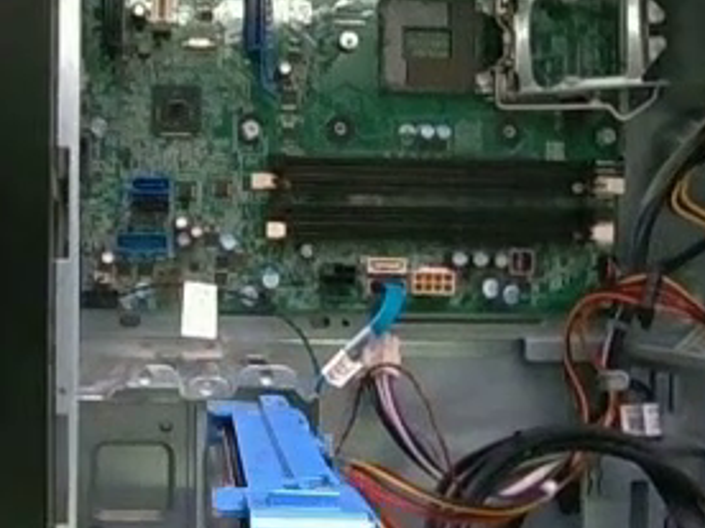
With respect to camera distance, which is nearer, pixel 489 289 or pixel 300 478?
pixel 300 478

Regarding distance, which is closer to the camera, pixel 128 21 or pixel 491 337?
pixel 128 21

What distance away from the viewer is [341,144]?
44.5 cm

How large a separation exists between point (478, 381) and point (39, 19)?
0.881 ft

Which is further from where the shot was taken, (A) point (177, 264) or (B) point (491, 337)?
(B) point (491, 337)

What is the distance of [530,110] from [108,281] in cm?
19.9

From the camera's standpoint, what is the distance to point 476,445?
0.466 metres

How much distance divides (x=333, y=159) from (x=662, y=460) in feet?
0.578

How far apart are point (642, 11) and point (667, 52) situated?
0.068 feet

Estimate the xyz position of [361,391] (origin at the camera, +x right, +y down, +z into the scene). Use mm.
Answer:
(3, 56, 448)

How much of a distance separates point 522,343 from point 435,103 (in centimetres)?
11.4

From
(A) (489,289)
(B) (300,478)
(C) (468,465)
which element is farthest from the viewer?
(A) (489,289)

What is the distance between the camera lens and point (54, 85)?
0.911ft

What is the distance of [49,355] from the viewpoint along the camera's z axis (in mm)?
274

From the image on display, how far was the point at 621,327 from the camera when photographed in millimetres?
450

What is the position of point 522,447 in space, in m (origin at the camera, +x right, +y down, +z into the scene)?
(0.066, 0.073, 0.413)

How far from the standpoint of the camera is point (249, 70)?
43.9 cm

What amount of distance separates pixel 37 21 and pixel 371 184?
0.197 metres

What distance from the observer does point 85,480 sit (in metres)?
0.441

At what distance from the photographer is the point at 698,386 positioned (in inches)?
15.61

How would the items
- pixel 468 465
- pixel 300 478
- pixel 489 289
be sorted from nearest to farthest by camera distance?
pixel 300 478
pixel 468 465
pixel 489 289

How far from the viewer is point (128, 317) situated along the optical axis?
432mm

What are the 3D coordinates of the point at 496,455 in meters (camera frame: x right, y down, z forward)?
(0.057, 0.077, 0.416)
